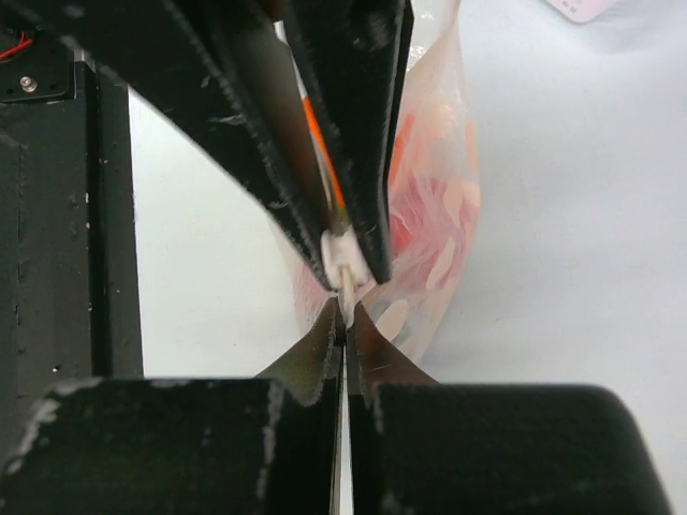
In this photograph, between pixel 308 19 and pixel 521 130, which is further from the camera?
pixel 521 130

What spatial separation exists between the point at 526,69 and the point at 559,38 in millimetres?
57

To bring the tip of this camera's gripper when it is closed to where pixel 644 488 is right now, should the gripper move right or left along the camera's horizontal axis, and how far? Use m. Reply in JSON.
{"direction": "right", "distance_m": 0.022}

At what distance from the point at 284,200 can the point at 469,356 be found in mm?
312

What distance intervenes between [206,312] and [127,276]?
82mm

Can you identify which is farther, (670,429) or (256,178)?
(670,429)

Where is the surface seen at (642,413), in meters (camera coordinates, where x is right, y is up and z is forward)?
(0.262, -0.136, 0.369)

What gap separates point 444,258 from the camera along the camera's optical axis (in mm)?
392

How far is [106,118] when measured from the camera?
417mm

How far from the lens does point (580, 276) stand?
39.6 cm

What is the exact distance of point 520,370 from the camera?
1.227ft

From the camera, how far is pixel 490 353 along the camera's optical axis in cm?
37.7

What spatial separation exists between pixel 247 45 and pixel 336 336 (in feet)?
0.234

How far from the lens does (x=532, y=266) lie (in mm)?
396

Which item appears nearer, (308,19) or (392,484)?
(392,484)

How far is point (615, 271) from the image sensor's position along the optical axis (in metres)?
0.397

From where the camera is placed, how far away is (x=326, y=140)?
0.314 ft

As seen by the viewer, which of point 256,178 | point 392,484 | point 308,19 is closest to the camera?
point 392,484

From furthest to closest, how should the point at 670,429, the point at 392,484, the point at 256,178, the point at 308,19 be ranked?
the point at 670,429 → the point at 256,178 → the point at 308,19 → the point at 392,484

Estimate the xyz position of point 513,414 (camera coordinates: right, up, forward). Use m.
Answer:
(0.013, -0.012, 0.033)

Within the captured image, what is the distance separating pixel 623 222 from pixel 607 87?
150 millimetres

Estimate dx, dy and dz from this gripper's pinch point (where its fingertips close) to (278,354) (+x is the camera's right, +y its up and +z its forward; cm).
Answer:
(-6.1, -6.6, 22.2)

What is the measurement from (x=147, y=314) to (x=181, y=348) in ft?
0.146

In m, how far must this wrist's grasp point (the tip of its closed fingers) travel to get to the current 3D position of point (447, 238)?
0.268

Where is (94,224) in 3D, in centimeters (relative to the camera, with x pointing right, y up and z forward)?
(-23.8, 3.4, 39.1)

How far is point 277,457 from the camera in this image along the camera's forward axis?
0.131ft

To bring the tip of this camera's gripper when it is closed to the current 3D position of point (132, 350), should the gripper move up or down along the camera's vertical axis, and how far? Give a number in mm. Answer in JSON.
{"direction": "down", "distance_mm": 63}
